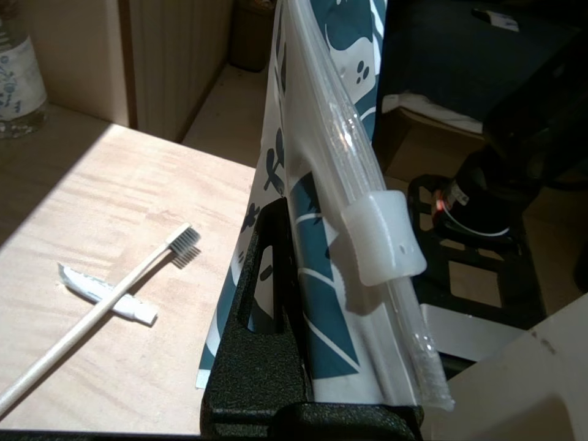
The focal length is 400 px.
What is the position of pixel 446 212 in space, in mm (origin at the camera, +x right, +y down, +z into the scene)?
(182, -9, 496)

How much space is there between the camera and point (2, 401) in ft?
0.642

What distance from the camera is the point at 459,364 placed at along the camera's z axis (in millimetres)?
394

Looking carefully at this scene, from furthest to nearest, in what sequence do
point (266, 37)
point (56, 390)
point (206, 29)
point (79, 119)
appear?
point (266, 37), point (206, 29), point (79, 119), point (56, 390)

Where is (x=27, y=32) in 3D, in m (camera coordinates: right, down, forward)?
(-0.207, -0.147, 0.293)

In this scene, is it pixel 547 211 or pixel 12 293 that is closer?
pixel 12 293

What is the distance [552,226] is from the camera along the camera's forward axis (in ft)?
5.056

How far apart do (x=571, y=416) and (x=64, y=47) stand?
1.361 ft

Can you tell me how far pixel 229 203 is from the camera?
0.333 meters

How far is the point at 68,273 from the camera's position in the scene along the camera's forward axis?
24.6 centimetres

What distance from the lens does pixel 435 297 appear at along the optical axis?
17.12 inches

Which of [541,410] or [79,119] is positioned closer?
[541,410]

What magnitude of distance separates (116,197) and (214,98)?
1.440 m

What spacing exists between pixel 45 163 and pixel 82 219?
71 mm

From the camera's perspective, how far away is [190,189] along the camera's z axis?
1.091 feet

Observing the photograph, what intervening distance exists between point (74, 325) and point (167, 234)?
9.4 cm

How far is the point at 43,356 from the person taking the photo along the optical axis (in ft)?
0.701

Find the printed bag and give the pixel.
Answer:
[329, 264]
